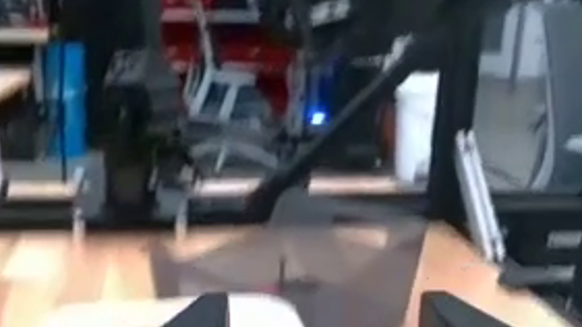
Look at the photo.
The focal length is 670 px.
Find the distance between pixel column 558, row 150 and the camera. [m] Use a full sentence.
Pixel column 558, row 150 sits 1.815 m from the camera.
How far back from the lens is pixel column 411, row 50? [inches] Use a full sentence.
Along the camera's viewing axis, pixel column 411, row 50 is 31.0 in out.
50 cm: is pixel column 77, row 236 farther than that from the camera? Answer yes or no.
yes
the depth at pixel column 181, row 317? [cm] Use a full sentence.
From the viewpoint of this photo, pixel column 181, row 317 is 9.3 cm away.
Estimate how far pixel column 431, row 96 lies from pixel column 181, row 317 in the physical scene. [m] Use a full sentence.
The estimated distance from pixel column 431, row 96 to pixel column 181, row 317 is 0.740 m.
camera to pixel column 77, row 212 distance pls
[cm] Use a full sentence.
In this image, the depth of pixel column 77, row 212 is roughly 71.0 cm.
